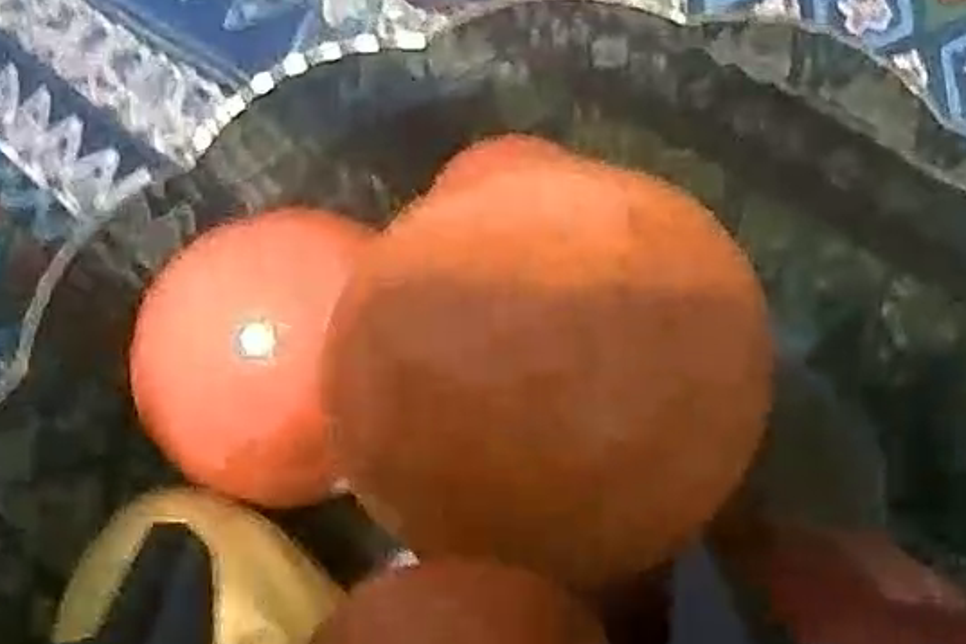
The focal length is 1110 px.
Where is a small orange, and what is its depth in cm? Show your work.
Pixel: (229, 322)
Edges: (223, 494), (261, 214)
Size in pixels = sqrt((261 - 223)**2 + (494 - 214)**2) = 283 px
Real size ~ 5.6 cm
Distance from the camera = focal length * real size / size in pixels = 1110 * 5.6 / 283 = 22.0 cm
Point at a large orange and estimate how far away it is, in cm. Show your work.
Pixel: (549, 362)
Edges: (335, 321), (768, 412)
Size in pixels = sqrt((768 - 335)**2 + (412 - 321)**2) = 442 px
Real size ~ 5.7 cm
Distance from the camera = focal length * real size / size in pixels = 1110 * 5.7 / 442 = 14.3 cm
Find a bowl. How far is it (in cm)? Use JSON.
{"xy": [938, 290], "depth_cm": 21.7}
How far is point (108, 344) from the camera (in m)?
0.244
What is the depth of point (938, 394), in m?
0.212
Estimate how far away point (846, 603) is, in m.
0.154
